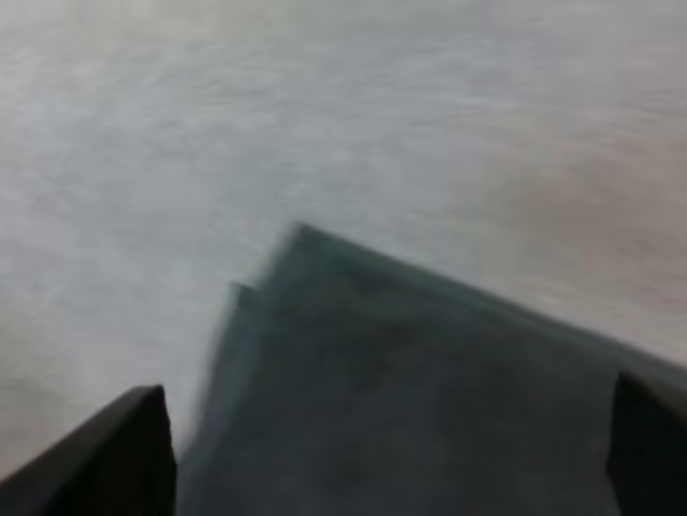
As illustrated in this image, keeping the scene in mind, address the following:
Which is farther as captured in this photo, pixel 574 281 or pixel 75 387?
pixel 75 387

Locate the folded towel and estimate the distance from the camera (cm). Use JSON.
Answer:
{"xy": [408, 398], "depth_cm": 29.8}

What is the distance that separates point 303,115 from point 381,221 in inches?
2.76

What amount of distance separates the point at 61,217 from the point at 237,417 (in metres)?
0.17

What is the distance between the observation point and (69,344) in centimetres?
38.5

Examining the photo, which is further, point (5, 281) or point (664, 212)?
point (5, 281)

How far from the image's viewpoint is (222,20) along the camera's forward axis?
353 millimetres

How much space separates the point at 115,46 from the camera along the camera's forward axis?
38.5 cm

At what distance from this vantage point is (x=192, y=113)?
0.36 metres

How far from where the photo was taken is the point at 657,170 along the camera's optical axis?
0.26 metres

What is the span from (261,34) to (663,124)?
199mm

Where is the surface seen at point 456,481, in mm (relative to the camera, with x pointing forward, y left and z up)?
(287, -46, -93)

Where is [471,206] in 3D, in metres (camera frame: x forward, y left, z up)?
(0.290, -0.053, 0.027)

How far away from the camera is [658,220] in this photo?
25.8 centimetres

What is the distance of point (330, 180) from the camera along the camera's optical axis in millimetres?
320

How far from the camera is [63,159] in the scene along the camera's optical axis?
39.7 cm

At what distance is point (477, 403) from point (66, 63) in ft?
1.03
